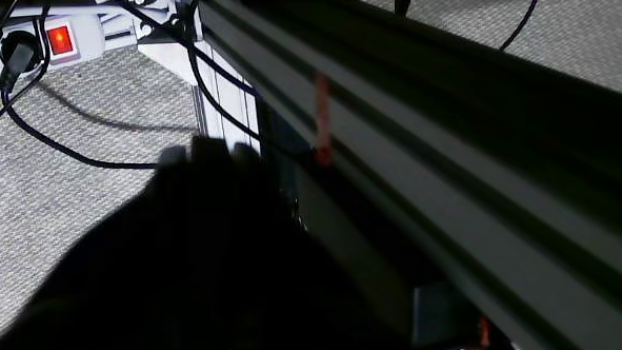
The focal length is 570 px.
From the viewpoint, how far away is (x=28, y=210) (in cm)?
58.1

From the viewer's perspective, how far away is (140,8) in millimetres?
488

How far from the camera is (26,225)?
0.587m

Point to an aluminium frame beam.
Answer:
[526, 157]

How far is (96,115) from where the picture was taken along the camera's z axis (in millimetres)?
572

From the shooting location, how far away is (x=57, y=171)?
0.574 m

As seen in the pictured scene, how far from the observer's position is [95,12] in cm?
48.1
